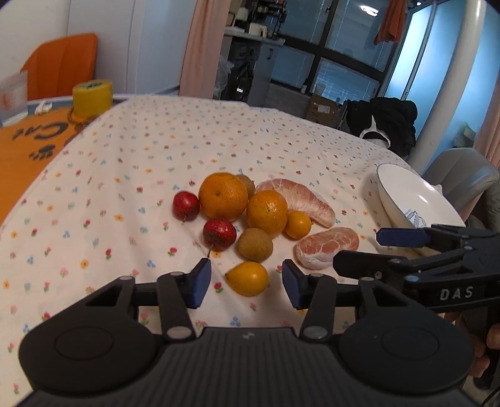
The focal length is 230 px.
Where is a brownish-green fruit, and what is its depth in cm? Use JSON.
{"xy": [254, 245], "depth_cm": 17.2}
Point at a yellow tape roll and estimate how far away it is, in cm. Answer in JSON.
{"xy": [92, 96], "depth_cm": 29.5}
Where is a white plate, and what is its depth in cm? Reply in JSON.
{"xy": [412, 202], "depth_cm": 31.7}
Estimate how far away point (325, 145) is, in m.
0.41
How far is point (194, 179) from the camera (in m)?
0.24
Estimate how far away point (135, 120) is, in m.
0.31
